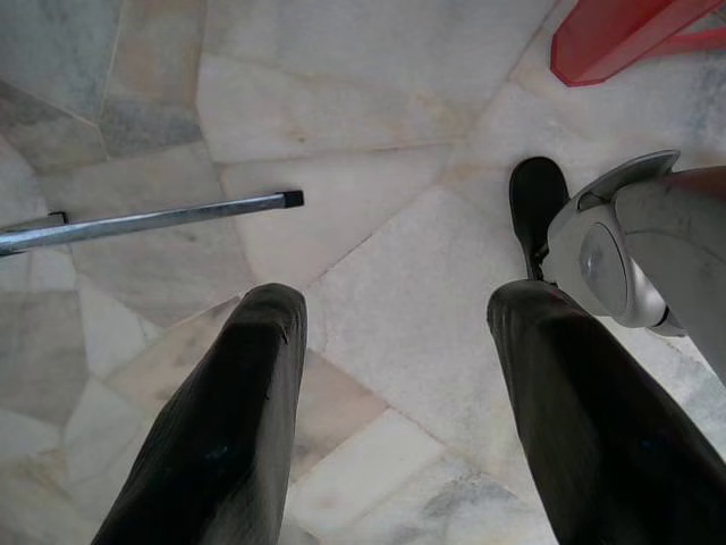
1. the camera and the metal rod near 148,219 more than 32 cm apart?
yes
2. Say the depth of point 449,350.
about 67.3 cm
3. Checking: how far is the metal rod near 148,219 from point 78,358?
about 47.1 cm
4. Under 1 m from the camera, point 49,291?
yes
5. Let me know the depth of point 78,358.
about 82.0 cm
